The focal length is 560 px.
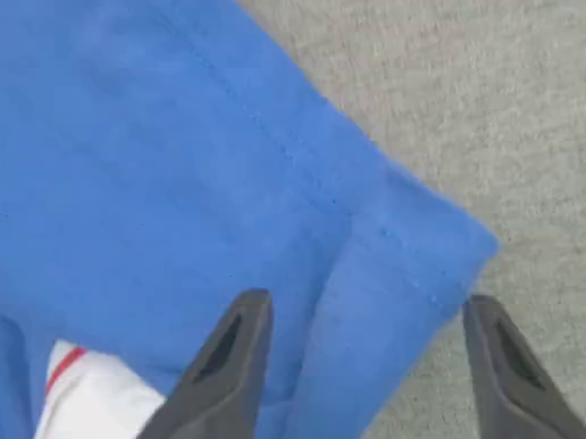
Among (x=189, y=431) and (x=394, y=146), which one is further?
(x=394, y=146)

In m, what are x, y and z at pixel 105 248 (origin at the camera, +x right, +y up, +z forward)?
(-0.052, -0.008, 0.161)

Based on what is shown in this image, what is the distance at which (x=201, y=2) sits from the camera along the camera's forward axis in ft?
0.507

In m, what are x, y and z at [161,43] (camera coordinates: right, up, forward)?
(-0.035, 0.048, 0.159)

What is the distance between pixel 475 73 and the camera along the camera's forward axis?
0.132m

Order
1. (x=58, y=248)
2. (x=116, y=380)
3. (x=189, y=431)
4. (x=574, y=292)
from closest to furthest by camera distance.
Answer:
(x=189, y=431) < (x=574, y=292) < (x=116, y=380) < (x=58, y=248)

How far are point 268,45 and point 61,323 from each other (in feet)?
0.306

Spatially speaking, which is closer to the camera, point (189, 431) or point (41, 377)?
point (189, 431)

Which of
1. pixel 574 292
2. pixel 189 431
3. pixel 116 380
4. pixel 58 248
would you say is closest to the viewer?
pixel 189 431

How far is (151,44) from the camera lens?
0.525ft

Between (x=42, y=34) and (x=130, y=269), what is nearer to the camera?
(x=130, y=269)

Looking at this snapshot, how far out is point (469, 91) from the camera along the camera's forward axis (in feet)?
0.434

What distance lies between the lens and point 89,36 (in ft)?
0.554

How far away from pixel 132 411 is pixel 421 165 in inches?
3.64

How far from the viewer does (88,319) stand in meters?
0.155

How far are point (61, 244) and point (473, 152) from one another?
116 mm

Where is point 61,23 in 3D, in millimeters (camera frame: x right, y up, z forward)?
(-67, 57, 174)

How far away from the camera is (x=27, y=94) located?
178mm

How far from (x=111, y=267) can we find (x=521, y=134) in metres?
0.112

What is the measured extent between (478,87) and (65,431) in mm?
132

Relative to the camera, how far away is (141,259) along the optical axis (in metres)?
0.156

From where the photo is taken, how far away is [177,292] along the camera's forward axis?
0.492ft

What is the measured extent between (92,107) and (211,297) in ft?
0.220
